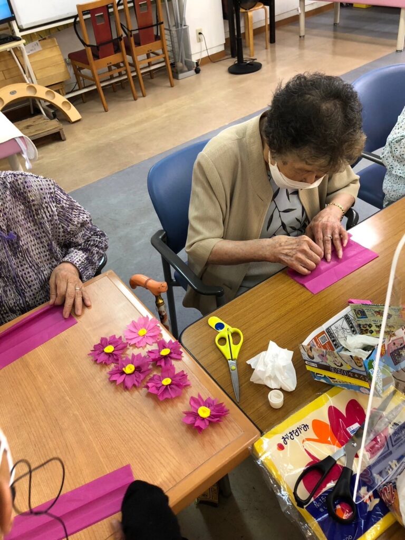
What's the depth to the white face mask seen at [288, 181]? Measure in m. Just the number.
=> 1.46
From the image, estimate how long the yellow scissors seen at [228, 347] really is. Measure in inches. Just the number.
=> 7
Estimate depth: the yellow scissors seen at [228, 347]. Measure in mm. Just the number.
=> 1279
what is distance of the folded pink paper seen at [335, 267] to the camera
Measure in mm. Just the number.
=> 1436
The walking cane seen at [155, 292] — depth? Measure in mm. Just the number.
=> 1361
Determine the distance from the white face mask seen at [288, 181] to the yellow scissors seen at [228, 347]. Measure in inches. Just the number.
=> 18
